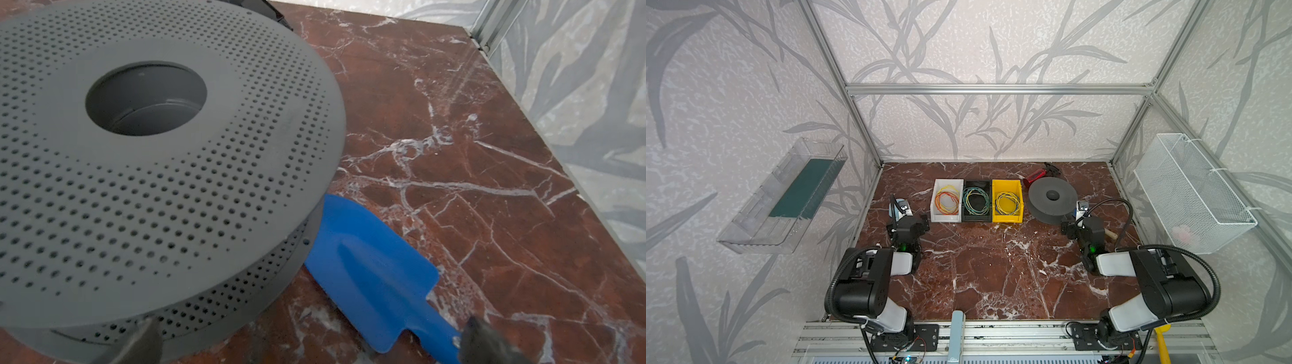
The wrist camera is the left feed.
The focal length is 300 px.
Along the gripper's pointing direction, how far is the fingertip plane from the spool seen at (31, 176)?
3.7 centimetres from the fingertips.

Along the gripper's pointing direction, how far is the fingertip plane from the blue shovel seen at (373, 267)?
6.8 centimetres from the fingertips.

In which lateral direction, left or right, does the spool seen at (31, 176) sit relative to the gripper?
Left, that's it.

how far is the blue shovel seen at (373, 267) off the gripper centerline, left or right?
Best guess: 4.0 centimetres to the right.

